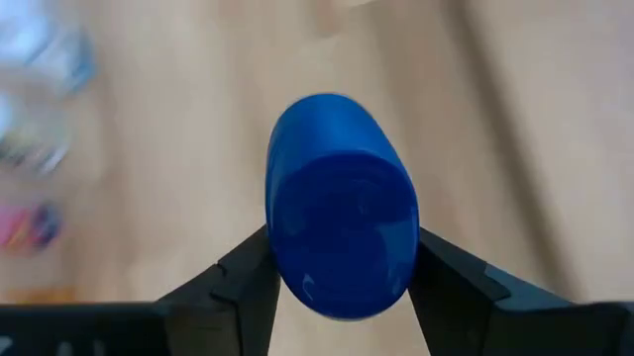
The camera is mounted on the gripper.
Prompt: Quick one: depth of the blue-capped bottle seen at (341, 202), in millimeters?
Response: The depth is 75 mm.

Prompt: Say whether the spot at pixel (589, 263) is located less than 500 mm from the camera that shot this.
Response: yes

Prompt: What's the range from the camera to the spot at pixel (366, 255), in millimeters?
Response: 78 mm or so.

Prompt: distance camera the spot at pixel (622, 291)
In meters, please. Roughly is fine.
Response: Close to 0.23 m.

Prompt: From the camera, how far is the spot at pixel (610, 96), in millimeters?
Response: Somewhere near 248 mm.

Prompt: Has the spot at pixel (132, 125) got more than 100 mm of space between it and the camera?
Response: yes

